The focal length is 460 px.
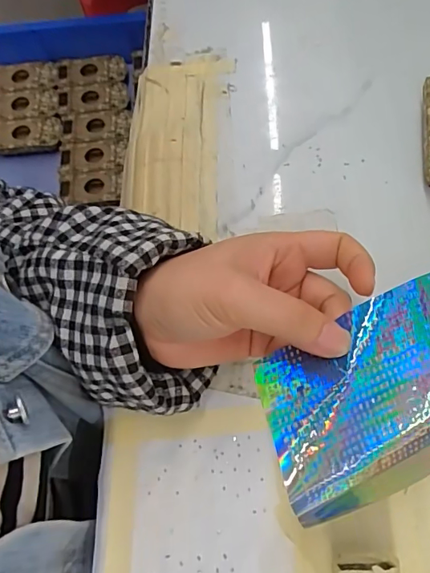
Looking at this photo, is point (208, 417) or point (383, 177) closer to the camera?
point (208, 417)

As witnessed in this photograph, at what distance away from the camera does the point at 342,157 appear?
0.34 meters

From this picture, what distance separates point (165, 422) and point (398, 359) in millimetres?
150

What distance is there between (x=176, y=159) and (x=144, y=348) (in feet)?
0.55

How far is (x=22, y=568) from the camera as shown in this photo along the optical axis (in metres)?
0.23

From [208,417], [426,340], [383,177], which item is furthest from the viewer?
[383,177]

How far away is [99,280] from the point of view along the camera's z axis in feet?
0.75

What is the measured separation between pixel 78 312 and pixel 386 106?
0.27 metres

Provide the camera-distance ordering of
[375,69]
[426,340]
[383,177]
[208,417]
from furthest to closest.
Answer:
[375,69], [383,177], [208,417], [426,340]

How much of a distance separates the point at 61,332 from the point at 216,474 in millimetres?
117

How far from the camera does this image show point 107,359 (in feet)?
0.74

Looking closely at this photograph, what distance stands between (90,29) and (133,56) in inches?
2.52

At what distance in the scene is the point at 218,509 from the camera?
0.27m

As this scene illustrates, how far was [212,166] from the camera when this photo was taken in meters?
0.35

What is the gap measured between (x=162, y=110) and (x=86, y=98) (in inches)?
14.25

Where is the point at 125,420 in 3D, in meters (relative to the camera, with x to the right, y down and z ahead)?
(-0.050, 0.081, 0.296)

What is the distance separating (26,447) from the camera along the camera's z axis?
0.23 meters

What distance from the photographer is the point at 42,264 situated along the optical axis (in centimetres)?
25.4

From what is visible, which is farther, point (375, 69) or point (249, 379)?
point (375, 69)

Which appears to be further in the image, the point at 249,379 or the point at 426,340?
the point at 249,379

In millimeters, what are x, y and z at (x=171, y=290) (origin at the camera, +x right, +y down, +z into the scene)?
(-17, 2, 220)

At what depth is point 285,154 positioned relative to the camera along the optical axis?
1.140 feet

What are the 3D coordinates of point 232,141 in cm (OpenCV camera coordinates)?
(1.7, -11.3, 35.9)
